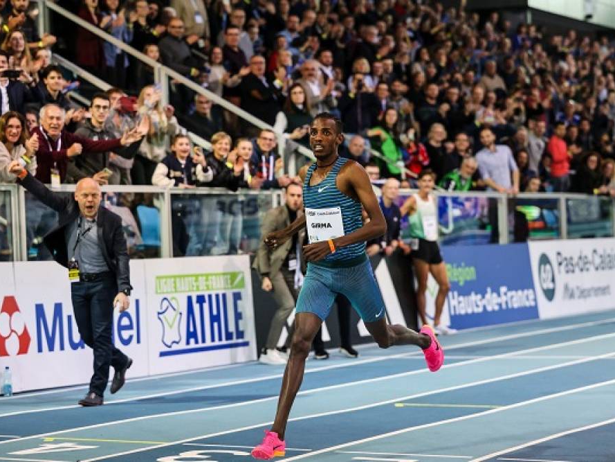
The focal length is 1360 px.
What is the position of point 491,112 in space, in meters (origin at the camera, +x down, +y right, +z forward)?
(-2.37, 3.69, 27.20)

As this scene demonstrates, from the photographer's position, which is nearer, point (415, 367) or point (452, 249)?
point (415, 367)

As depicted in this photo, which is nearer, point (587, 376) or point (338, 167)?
point (338, 167)

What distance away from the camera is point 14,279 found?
45.3ft

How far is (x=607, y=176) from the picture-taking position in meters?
25.8

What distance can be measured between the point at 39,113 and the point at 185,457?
24.3 ft

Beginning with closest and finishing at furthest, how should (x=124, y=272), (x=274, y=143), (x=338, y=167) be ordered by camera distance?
(x=338, y=167)
(x=124, y=272)
(x=274, y=143)

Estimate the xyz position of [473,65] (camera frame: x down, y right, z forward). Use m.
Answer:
(-3.74, 3.75, 30.68)

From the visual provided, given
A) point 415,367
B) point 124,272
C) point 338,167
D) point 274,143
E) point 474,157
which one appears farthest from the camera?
point 474,157

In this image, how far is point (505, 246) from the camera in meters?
22.1

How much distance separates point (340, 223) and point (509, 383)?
4559 millimetres

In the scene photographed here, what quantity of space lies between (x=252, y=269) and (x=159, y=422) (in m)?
5.84

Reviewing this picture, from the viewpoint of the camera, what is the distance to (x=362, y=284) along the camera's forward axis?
9663 millimetres

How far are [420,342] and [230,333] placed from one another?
5.82 m

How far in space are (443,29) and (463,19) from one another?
263 cm

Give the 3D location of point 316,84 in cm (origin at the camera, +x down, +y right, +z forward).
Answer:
(-234, 14, 2180)

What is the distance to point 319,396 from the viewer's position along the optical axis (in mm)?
12625

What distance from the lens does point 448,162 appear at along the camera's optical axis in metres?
22.9

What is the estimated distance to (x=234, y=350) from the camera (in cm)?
1650

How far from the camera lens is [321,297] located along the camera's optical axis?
948 cm

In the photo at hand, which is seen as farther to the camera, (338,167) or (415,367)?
(415,367)

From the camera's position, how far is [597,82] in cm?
3602

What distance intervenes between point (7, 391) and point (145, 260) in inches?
98.1
